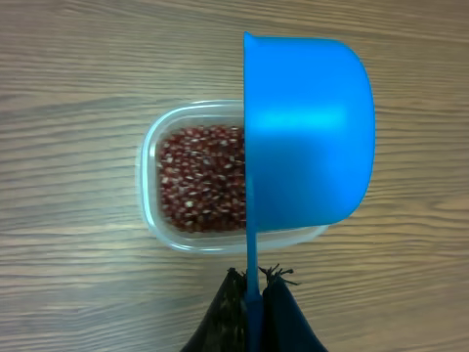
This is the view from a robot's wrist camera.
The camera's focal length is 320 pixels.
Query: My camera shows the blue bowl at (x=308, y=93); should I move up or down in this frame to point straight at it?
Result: up
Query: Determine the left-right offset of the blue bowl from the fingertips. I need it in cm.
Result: right: 1.4 centimetres
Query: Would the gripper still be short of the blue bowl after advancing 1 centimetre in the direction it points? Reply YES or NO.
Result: YES
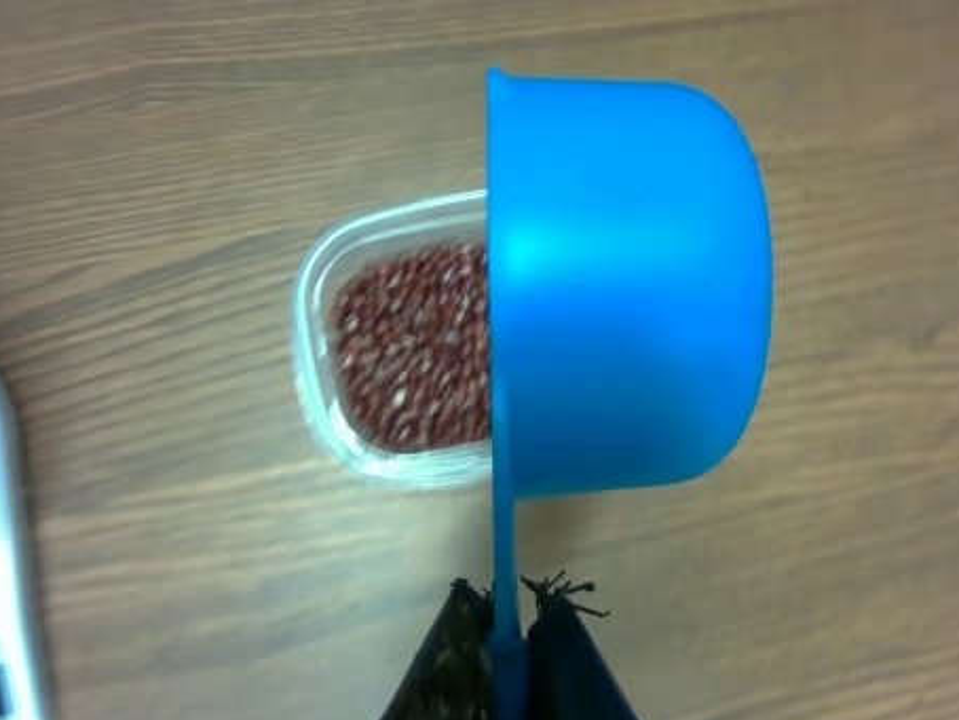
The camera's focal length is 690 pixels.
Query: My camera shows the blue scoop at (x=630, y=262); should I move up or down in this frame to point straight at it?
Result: up
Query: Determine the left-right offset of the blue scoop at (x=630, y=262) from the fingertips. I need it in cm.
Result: right: 1.4 centimetres
